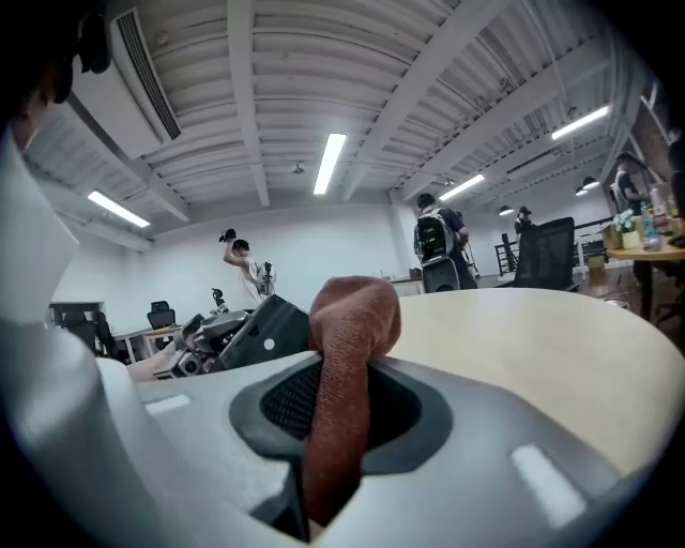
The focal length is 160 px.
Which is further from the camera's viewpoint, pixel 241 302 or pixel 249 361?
pixel 241 302

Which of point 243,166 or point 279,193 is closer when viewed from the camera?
point 243,166

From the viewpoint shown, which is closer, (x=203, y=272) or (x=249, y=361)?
(x=249, y=361)

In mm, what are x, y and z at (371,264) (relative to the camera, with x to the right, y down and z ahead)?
(683, -203, 3847)

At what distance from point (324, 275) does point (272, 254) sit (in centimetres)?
120.4

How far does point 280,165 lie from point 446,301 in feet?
10.418

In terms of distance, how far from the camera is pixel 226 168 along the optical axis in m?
2.043

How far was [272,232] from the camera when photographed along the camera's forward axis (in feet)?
10.633

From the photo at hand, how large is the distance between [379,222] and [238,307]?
12.671 feet

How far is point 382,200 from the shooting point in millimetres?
4168

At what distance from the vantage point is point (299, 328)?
193 mm

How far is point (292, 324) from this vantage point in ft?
0.639

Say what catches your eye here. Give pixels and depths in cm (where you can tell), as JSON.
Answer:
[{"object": "calculator", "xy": [262, 335], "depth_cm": 18.3}, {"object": "cloth", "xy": [349, 344]}]

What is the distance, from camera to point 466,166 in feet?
9.830

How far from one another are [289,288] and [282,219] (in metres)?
1.512

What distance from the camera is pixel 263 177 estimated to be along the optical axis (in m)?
2.362

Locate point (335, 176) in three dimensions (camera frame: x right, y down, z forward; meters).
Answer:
(-0.174, -2.098, 3.165)

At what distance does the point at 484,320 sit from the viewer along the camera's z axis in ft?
0.994
